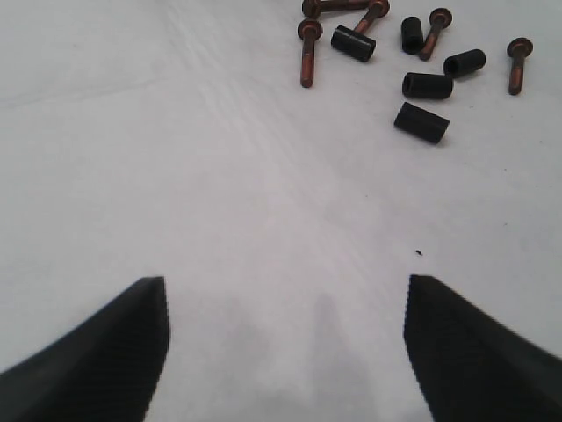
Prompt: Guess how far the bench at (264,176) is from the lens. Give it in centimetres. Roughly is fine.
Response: 27 centimetres from the camera.

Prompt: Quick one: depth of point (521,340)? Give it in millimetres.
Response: 84 millimetres, roughly.

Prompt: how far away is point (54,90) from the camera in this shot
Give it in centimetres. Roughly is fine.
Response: Somewhere near 29 centimetres.

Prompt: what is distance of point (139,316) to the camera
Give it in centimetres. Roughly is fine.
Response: Around 10 centimetres.

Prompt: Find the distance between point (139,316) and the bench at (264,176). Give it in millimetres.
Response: The distance is about 173 millimetres.

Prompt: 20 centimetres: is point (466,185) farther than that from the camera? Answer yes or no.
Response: Yes.

